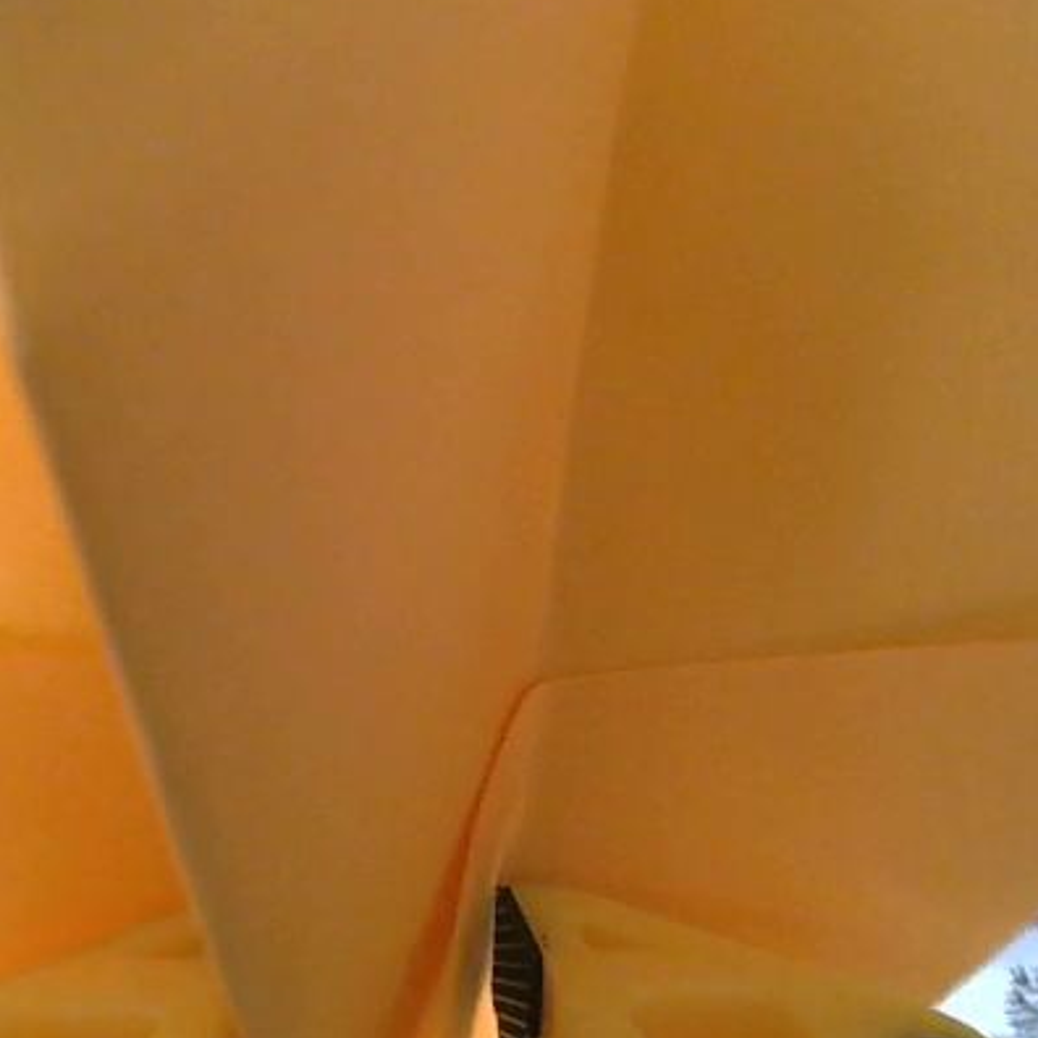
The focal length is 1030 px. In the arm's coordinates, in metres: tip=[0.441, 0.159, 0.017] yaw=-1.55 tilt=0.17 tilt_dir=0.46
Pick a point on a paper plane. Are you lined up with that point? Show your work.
Paper plane: at (326, 439)
Where the gripper would land: (395, 934)
Gap right in the picture ≈ -0.004 m
Gap up in the picture ≈ 0.047 m
Picture right, in the arm's axes = (cos(yaw), sin(yaw)) = (cos(-1.55), sin(-1.55)) = (0.021, -1.000)
Picture up, in the arm's axes = (-sin(yaw), cos(yaw)) = (1.000, 0.021)
Move = gap right × picture right + gap up × picture up = -0.004 × (0.021, -1.000) + 0.047 × (1.000, 0.021) = (0.047, 0.005) m
Goal = tip + move = (0.441, 0.159) + (0.047, 0.005) = (0.488, 0.164) m
Distance to move = √(0.047² + 0.005²) = 0.047 m
Lined up (within 0.02 m)? 0.047 ≥ 0.02, so no
